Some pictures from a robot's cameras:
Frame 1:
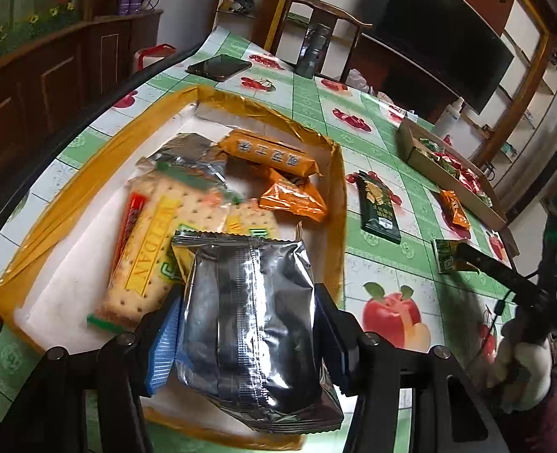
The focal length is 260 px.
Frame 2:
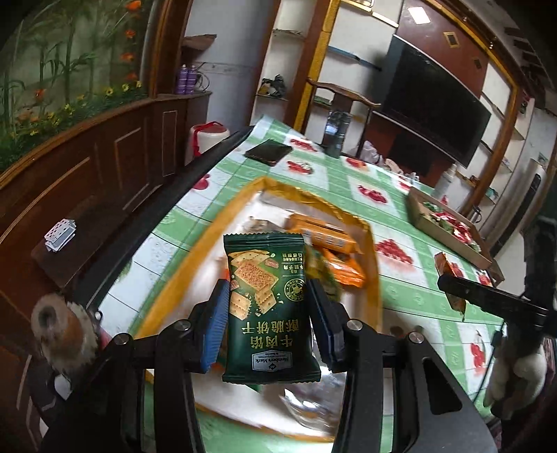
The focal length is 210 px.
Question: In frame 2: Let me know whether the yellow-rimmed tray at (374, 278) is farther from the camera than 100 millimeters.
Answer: yep

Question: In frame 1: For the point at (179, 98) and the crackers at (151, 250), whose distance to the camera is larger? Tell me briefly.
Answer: The point at (179, 98).

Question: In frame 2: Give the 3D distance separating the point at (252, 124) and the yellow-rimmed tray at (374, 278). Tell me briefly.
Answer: ~1558 millimeters

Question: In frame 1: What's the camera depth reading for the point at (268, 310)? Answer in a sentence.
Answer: I'd say 96 millimeters.

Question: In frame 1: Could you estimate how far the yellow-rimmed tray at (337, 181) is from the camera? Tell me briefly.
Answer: 245 millimeters.

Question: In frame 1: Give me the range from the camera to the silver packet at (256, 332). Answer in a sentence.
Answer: It's 90 millimeters away.

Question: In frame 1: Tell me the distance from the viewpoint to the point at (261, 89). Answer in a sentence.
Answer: It's 421 millimeters away.

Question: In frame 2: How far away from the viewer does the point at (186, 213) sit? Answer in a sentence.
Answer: Its depth is about 282 millimeters.

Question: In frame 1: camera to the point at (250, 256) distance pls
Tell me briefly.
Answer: 110 millimeters.

